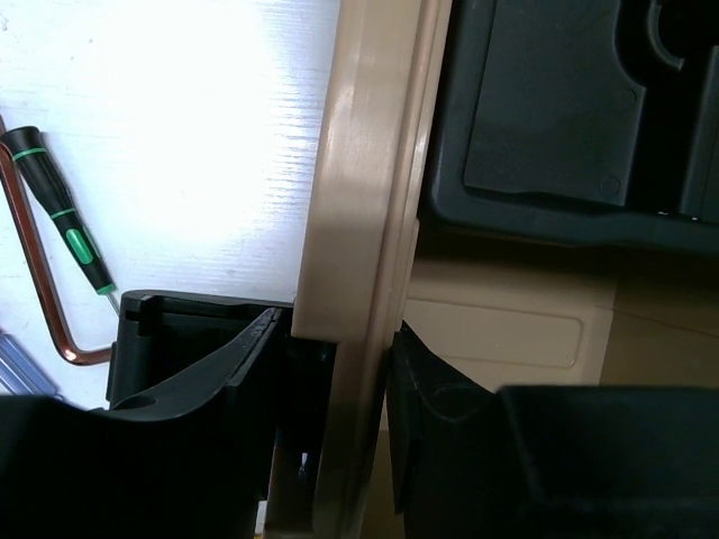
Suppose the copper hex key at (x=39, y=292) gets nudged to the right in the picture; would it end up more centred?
yes
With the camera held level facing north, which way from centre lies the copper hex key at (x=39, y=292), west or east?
west
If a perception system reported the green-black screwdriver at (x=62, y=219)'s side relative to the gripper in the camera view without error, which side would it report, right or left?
left
